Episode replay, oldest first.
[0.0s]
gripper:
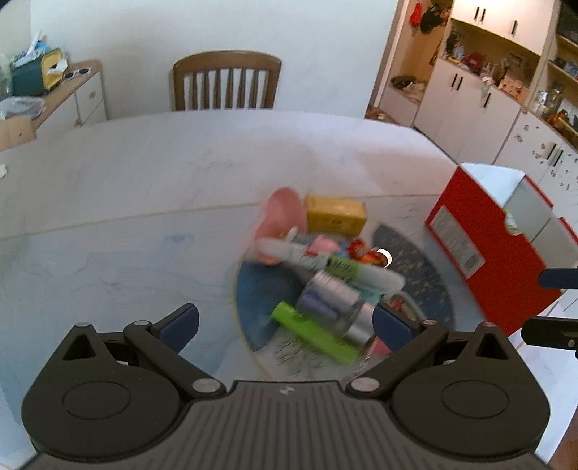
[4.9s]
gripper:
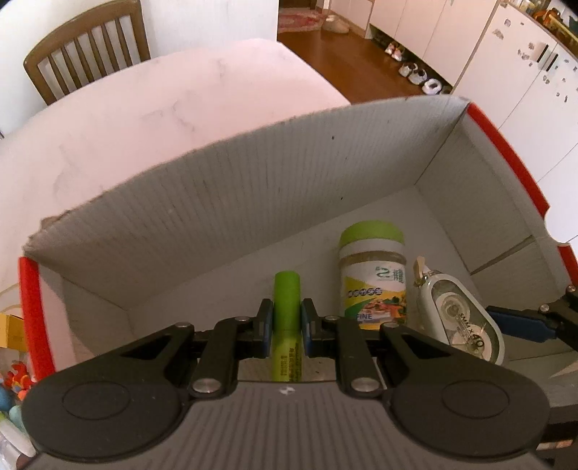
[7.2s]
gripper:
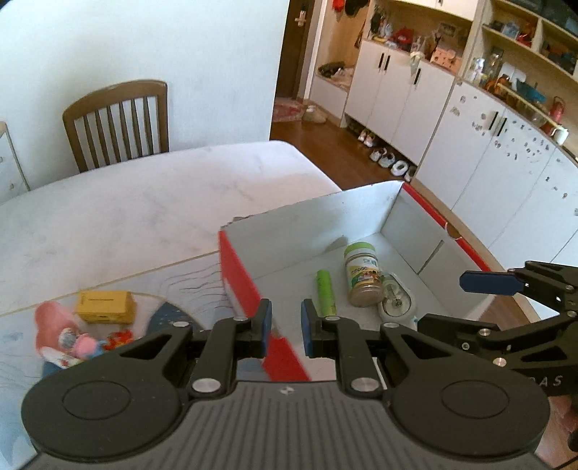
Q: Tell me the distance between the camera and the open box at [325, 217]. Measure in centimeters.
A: Approx. 34.6 centimeters.
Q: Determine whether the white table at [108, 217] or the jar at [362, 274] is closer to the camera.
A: The jar.
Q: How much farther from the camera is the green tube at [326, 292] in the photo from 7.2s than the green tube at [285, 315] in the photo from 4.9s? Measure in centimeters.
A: 20.0 centimeters.
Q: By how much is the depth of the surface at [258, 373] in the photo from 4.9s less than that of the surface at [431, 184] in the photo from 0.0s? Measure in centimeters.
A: 28.8 centimeters.
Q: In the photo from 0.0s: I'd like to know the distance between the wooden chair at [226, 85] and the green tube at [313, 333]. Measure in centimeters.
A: Approx. 114.6 centimeters.
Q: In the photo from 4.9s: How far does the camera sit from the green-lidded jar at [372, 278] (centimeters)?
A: Approx. 15.4 centimeters.
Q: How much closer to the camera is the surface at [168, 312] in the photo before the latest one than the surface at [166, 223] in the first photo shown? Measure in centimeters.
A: 11.5 centimeters.
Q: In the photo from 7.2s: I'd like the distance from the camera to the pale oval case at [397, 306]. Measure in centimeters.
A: Approx. 32.8 centimeters.
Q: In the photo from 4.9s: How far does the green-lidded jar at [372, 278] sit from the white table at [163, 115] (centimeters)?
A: Approx. 27.4 centimeters.
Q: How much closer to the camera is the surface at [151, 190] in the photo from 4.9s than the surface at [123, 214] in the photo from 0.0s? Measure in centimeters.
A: 18.7 centimeters.
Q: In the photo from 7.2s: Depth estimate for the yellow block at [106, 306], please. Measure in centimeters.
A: Approx. 26.0 centimeters.
